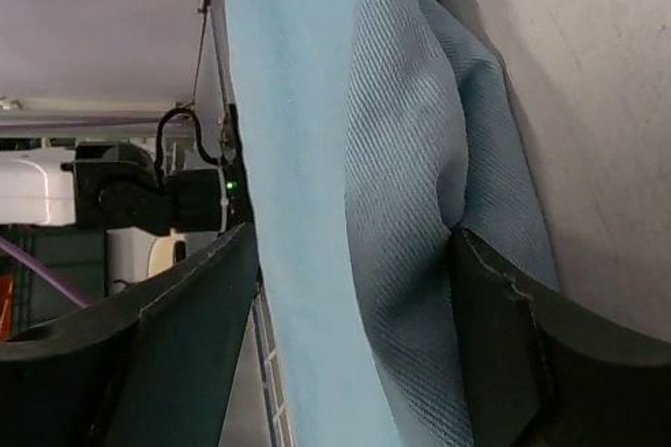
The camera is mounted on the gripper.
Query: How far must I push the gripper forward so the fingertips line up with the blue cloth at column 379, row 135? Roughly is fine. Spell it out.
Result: two centimetres
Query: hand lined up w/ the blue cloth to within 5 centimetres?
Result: yes
